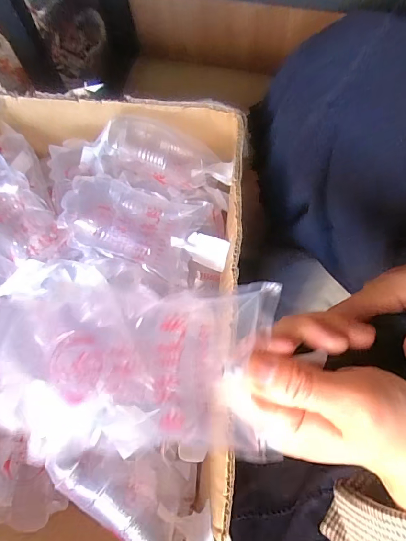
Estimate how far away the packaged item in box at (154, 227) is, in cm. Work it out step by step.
Endpoints: (61, 208), (228, 250)
Physical size ≈ 16.3 cm
Size in the image = √((228 - 61)² + (250 - 208)²) = 172 px
Focal length ≈ 360 px
Depth = focal length · physical size / size in the image = 360 · 16.3 / 172 = 34.1 cm
